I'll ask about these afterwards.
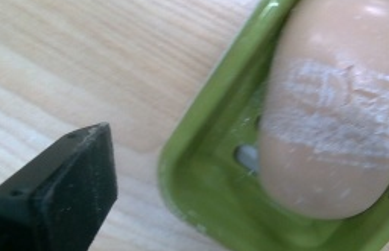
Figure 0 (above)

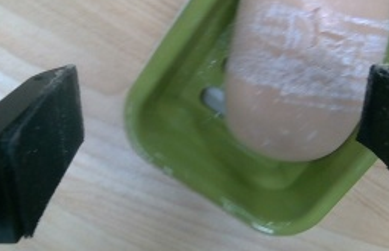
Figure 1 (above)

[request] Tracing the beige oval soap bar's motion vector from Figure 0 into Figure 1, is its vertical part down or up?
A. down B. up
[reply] B. up
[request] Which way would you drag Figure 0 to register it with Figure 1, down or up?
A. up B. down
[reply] A. up
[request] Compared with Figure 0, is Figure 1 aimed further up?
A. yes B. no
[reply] B. no
